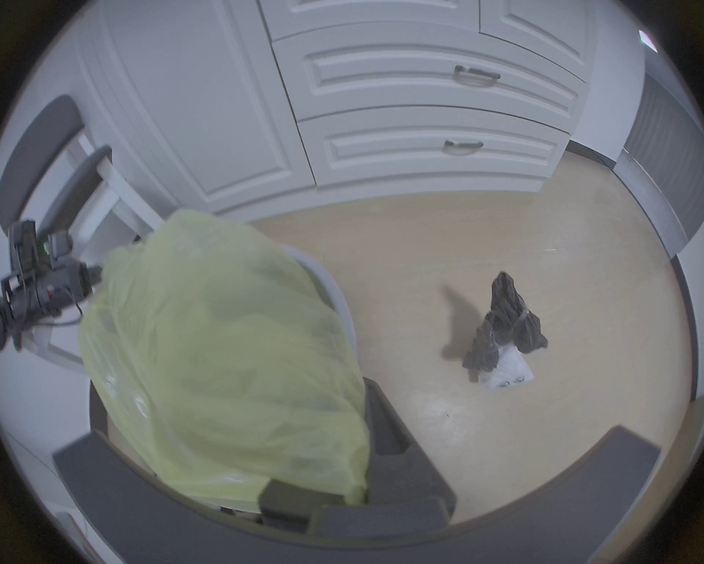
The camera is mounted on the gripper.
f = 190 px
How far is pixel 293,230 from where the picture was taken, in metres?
0.532 metres
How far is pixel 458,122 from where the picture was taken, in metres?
0.327 metres
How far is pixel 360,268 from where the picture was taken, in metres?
0.441 metres
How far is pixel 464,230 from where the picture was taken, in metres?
0.451 metres
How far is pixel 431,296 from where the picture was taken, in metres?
0.384 metres
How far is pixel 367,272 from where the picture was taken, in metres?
0.434 metres
